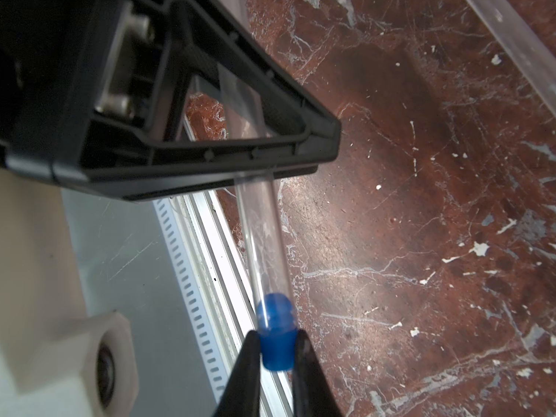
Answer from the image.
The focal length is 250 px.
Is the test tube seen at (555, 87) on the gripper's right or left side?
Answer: right
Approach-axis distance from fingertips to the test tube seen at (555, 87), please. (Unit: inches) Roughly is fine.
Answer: 4
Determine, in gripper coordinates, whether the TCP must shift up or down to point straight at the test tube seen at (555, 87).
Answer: up
